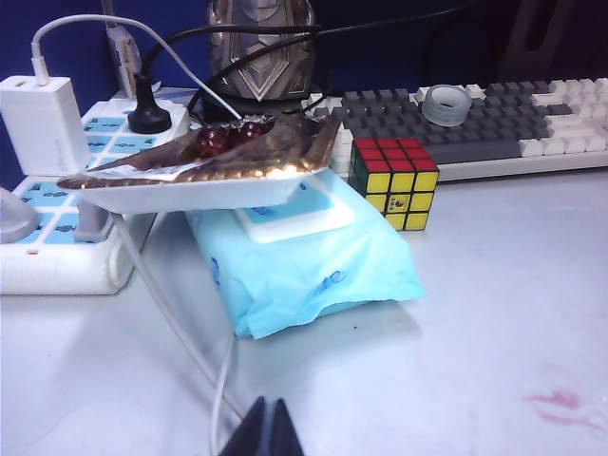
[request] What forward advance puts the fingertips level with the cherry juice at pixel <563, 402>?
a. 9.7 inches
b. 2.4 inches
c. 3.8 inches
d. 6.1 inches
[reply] c
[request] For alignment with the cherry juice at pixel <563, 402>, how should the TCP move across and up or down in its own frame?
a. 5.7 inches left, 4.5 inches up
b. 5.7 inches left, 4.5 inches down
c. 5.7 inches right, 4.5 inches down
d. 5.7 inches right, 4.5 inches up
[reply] c
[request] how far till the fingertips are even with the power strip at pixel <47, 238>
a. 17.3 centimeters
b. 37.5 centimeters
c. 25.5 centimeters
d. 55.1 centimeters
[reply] a
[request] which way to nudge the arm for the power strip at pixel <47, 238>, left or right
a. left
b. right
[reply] a
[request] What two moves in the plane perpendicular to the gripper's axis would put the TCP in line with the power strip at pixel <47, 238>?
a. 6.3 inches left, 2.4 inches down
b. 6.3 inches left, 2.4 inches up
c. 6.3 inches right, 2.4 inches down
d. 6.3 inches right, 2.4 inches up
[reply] a
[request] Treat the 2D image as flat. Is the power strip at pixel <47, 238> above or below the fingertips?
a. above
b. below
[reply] a
